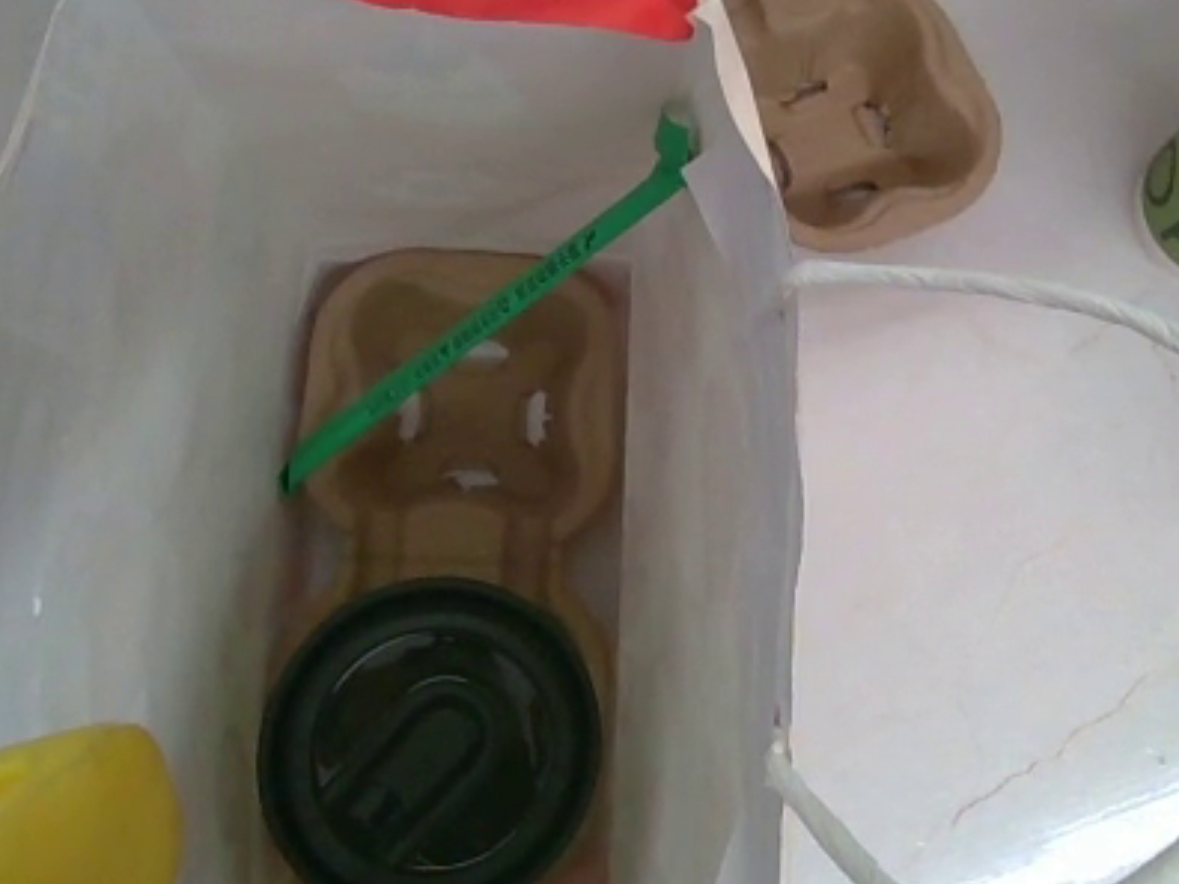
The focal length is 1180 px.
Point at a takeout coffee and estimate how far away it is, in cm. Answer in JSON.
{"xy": [430, 751], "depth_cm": 29.7}
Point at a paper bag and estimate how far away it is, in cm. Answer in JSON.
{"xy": [141, 111], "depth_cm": 23.1}
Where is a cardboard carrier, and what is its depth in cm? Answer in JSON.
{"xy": [468, 394], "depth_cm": 44.4}
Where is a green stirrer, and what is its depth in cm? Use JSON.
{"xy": [483, 314], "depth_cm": 33.2}
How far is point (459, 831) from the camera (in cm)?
29.5
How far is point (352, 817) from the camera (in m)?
0.29
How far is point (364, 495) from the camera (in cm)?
40.0
